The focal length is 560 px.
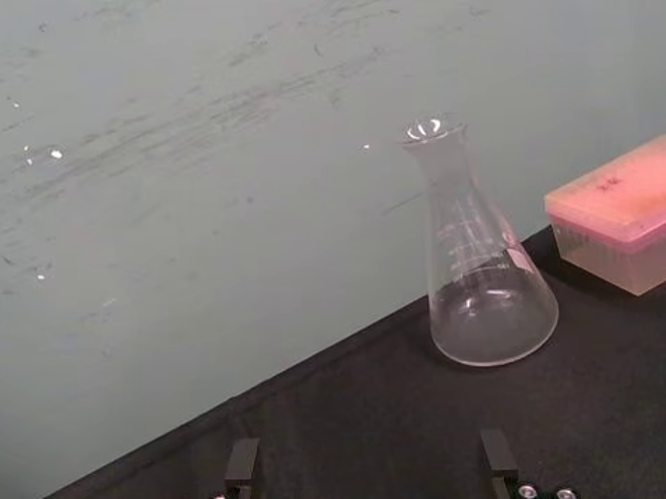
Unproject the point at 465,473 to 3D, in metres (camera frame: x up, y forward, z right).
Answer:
(-0.112, 0.274, 0.066)

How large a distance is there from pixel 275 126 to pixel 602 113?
414 mm

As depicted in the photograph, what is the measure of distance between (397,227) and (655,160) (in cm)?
33.0

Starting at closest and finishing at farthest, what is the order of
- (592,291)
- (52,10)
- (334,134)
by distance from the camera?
(592,291) → (52,10) → (334,134)

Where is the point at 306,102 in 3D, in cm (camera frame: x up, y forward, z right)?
(15.6, 59.0, -2.8)

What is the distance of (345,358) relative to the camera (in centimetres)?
41.4

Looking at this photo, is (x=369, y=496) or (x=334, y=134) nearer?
(x=369, y=496)

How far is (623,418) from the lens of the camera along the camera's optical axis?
0.258m

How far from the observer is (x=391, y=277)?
0.677m

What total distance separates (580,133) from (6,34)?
0.636 meters

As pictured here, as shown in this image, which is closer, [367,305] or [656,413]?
[656,413]

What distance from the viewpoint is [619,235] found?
319mm

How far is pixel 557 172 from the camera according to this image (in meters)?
0.692

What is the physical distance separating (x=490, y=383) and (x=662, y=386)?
0.090 meters

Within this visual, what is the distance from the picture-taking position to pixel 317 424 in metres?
0.359

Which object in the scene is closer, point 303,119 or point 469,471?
point 469,471

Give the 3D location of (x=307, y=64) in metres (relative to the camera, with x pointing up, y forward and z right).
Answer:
(0.194, 0.580, -0.026)

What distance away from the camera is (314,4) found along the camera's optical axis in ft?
1.849

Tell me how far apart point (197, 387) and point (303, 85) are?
367 millimetres

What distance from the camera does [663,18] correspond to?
2.172 feet

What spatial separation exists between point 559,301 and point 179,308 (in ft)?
1.365

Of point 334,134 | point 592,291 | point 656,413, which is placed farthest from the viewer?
point 334,134

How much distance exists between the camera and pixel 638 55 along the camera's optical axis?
2.199ft
